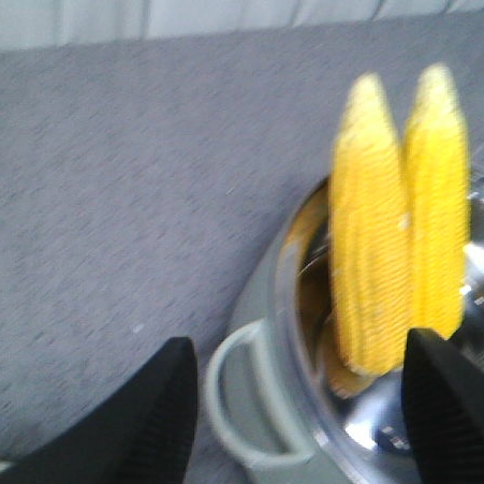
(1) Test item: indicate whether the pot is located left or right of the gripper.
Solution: right
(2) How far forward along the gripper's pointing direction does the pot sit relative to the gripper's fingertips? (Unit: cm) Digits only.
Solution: 9.2
